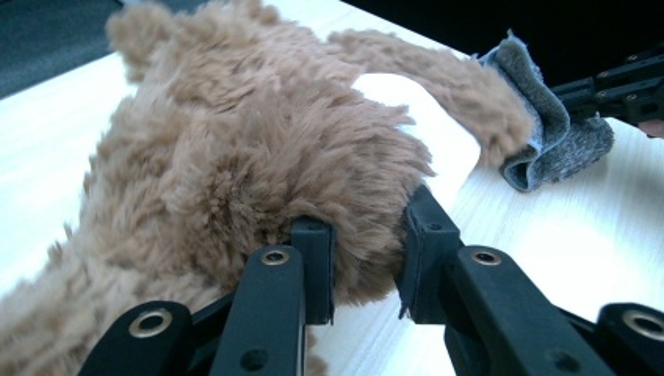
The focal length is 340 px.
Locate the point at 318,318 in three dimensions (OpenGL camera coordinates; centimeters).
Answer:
(-0.3, -3.2, -8.3)

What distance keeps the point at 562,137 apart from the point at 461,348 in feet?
0.925

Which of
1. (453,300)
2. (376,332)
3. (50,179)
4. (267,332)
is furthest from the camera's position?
(50,179)

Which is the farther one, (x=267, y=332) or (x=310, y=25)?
(x=310, y=25)

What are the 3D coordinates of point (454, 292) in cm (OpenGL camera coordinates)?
(2.7, -2.2, -7.3)

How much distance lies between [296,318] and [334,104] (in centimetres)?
6.2

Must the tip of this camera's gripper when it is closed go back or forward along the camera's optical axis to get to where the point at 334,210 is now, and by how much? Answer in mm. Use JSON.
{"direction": "back", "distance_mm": 27}

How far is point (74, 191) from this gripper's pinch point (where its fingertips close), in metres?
0.247

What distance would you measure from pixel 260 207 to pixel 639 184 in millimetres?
381

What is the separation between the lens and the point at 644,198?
1.000 feet

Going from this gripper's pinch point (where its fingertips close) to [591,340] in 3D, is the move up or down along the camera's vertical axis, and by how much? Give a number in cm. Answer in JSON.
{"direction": "down", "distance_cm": 1.9}

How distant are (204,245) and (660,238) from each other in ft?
1.176

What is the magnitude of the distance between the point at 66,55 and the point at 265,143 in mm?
1737

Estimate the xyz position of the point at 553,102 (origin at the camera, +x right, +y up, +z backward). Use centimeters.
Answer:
(18.4, 7.1, -28.0)

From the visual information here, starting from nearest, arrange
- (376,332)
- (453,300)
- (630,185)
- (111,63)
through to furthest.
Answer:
(453,300) → (376,332) → (630,185) → (111,63)

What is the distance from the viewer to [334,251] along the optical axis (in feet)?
0.284

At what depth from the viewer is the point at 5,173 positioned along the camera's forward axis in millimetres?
258

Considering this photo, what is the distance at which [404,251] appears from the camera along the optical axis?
0.087 metres

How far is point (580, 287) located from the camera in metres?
0.244

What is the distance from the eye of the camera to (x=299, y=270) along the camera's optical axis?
0.227ft

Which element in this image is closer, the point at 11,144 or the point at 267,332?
the point at 267,332

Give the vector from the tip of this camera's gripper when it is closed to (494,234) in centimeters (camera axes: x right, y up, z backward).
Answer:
(11.7, -2.9, -15.2)

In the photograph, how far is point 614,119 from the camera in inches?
14.69

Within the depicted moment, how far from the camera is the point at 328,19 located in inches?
17.64

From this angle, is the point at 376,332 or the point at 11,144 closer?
the point at 376,332

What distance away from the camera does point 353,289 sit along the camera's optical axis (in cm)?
9.2

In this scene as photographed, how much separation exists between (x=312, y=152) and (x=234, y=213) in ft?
0.087
